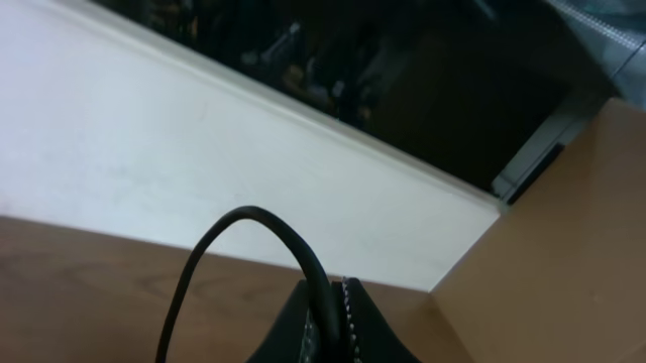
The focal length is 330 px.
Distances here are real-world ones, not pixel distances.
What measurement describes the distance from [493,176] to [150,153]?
996 mm

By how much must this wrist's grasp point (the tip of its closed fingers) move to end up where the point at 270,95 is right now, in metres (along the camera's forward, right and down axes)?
(0.507, -0.101, -0.193)

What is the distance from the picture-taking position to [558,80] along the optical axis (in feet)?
3.07

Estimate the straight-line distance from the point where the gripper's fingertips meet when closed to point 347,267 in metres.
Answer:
0.85

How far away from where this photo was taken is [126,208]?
606mm

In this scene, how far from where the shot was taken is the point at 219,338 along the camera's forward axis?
579 mm

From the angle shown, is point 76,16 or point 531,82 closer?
point 76,16

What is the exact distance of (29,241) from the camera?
52.9 centimetres

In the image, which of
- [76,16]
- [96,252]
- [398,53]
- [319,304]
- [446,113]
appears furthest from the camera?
[446,113]

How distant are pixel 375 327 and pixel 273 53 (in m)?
0.72

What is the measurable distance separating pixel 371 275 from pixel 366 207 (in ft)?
0.92

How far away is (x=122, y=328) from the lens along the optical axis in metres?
0.50

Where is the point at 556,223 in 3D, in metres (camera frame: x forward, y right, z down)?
(0.855, 0.609, 0.109)

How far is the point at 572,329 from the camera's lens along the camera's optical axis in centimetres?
76.5

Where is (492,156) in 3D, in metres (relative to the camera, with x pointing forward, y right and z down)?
(1.031, 0.526, -0.080)

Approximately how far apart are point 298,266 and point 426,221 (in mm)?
374

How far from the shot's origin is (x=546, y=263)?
850 millimetres

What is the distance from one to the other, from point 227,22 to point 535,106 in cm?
88.3

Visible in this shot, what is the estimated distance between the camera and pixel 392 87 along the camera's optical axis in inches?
32.77

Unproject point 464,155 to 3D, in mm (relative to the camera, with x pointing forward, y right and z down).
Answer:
(1001, 427, -80)

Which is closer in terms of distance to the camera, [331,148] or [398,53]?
[331,148]

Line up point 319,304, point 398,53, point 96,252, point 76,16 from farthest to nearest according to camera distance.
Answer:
point 398,53 → point 96,252 → point 76,16 → point 319,304

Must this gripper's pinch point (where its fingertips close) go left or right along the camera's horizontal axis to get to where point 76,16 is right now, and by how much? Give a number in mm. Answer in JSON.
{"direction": "left", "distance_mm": 335}

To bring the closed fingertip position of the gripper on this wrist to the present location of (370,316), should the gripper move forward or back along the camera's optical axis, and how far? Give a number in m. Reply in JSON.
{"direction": "back", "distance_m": 0.024}

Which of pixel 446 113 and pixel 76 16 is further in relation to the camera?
pixel 446 113

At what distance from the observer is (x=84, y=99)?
48.9cm

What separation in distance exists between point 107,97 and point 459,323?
1.08 metres
